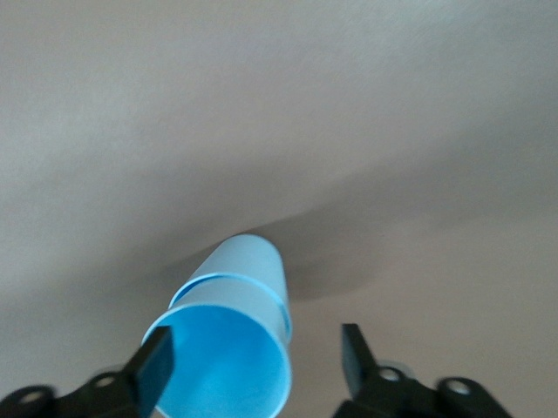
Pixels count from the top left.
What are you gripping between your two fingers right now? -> You aren't gripping anything, as your right finger is well clear of the nearby blue cups.
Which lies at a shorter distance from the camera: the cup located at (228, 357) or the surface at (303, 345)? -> cup located at (228, 357)
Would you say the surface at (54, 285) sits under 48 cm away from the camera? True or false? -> True.
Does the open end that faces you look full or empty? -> It looks empty.
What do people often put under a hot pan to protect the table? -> A trivet
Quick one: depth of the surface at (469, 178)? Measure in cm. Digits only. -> 24
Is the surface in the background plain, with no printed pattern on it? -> Yes, it is a plain greyish surface with only soft shadows on it.
